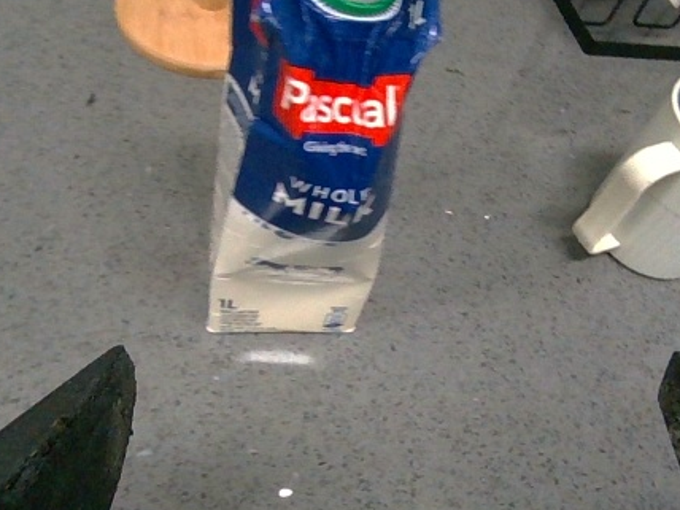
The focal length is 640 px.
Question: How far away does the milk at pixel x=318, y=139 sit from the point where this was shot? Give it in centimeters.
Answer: 18.3cm.

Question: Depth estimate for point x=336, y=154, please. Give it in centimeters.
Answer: 18.8cm.

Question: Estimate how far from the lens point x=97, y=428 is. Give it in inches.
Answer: 3.4in.

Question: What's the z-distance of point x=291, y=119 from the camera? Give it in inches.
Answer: 7.1in.

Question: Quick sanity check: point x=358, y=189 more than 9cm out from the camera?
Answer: Yes.

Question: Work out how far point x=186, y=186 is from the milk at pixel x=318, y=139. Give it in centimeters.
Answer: 19.1cm.

